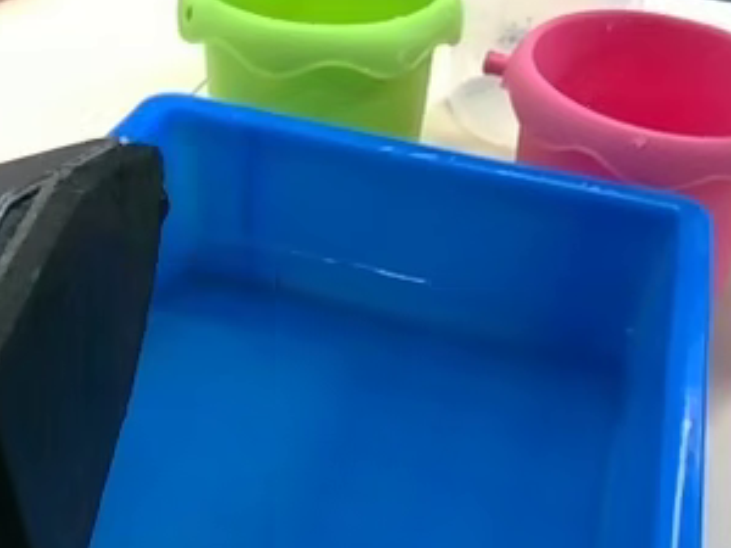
farther one between the point at column 651, row 271 and the point at column 710, row 76	point at column 710, row 76
range to the point at column 700, row 157 (cm)	29.7
distance between the point at column 391, row 222 and the point at column 59, row 517 (cm)	25.4
more distant: the point at column 59, row 517 or the point at column 378, row 62	point at column 378, row 62
the point at column 391, row 222 camera distance (cm)	32.1
distance the point at column 700, row 157 to the point at column 651, row 271 (cm)	4.0
depth of the point at column 325, row 471 (cm)	28.4
